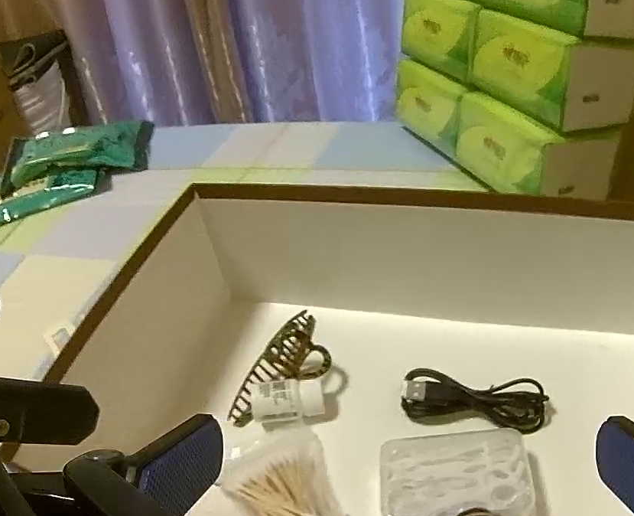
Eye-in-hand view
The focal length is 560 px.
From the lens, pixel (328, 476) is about three hundred forty-two millimetres away.
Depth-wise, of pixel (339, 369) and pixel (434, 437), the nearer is pixel (434, 437).
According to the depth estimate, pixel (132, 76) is one thousand six hundred eighty-six millimetres from the camera.
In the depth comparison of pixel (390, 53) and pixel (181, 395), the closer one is pixel (181, 395).
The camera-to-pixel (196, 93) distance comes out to one thousand six hundred seventy-seven millimetres.
